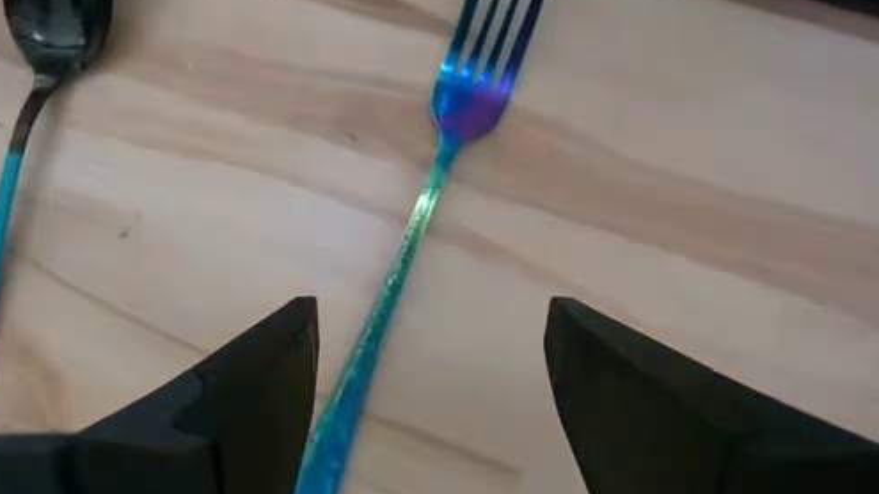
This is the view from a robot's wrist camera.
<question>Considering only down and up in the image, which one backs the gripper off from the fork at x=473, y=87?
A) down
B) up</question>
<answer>A)</answer>
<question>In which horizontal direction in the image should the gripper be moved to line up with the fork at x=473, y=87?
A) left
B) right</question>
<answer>B)</answer>
